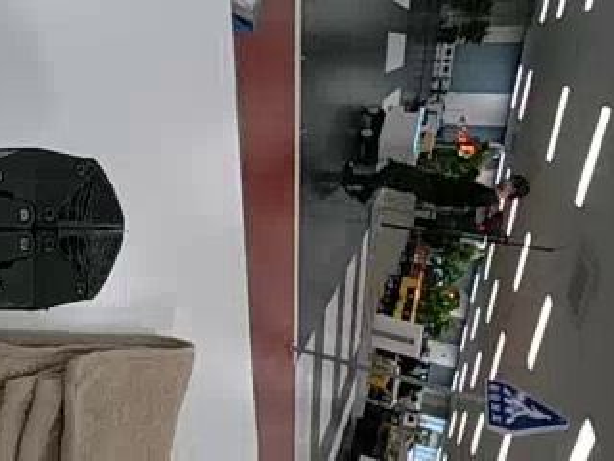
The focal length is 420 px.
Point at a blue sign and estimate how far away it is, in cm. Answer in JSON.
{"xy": [519, 417], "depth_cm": 279.8}
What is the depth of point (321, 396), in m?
5.301
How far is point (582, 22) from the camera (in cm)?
681.8
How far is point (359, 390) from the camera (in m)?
8.420
